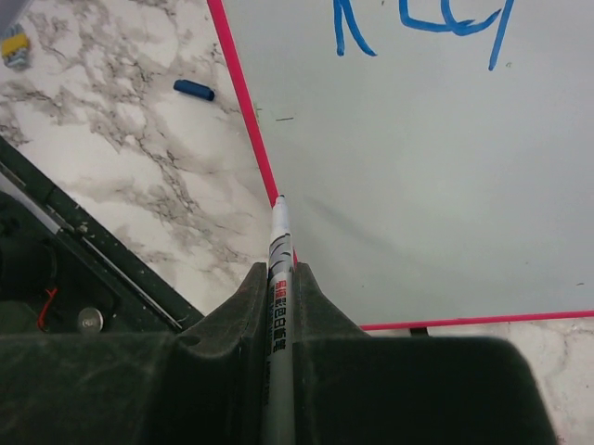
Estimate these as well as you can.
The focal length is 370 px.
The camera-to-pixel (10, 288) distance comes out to 338 mm.
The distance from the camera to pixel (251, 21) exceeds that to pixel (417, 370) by 121 mm.
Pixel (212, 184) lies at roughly 355 mm from the camera.
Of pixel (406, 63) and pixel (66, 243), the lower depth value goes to pixel (406, 63).
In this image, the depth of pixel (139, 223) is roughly 368 mm.
